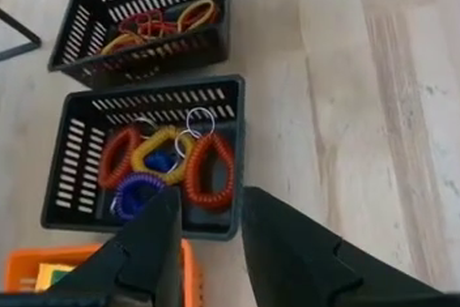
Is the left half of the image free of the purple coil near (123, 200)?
No.

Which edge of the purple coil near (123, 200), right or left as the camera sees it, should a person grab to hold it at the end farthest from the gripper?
Left.

